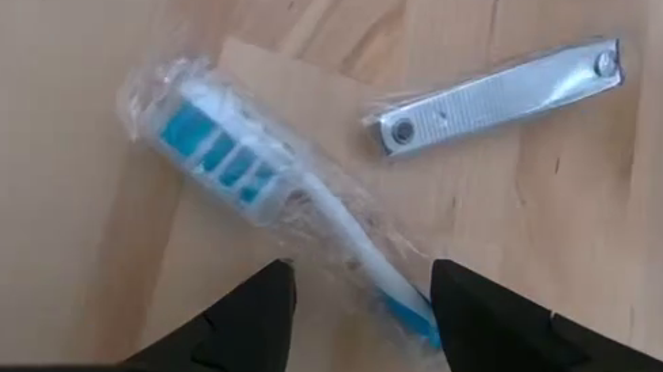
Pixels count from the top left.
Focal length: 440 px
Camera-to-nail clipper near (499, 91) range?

Approximately 4.8 inches

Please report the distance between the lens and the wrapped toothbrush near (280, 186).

Approximately 4.0 inches

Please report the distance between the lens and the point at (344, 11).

Approximately 4.7 inches

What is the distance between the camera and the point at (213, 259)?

Approximately 3.9 inches

